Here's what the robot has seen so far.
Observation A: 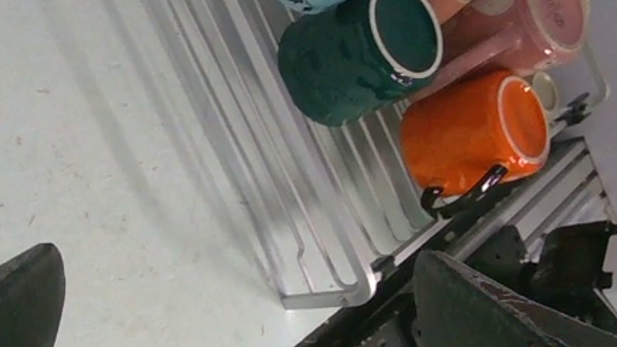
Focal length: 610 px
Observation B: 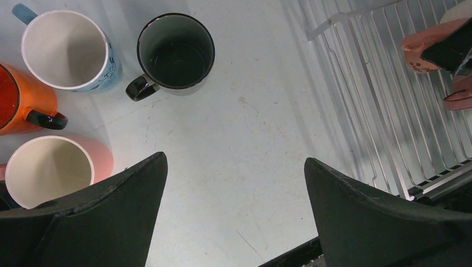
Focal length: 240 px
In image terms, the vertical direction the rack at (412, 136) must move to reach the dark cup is up.
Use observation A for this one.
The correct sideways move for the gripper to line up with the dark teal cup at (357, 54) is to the right.
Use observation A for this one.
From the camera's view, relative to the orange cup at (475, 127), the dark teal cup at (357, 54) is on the left.
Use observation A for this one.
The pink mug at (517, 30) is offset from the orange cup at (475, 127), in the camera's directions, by 0.028 m right, 0.070 m up and 0.006 m back.
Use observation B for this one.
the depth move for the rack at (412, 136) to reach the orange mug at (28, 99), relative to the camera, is closer
